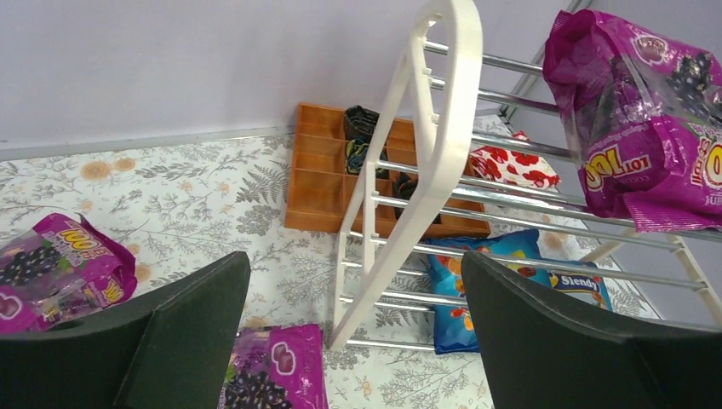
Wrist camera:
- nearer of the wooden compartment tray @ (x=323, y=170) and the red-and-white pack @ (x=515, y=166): wooden compartment tray
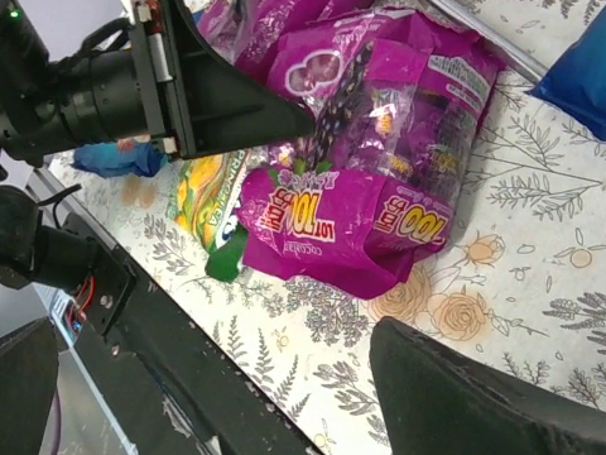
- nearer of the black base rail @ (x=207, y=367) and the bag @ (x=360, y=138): bag
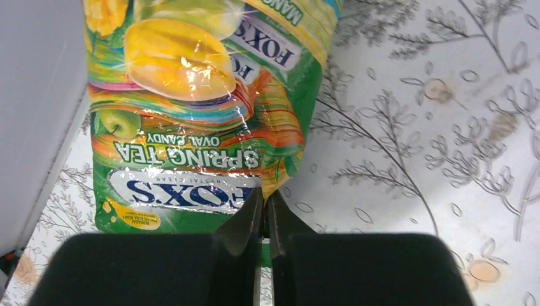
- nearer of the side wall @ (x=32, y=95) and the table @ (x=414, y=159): table
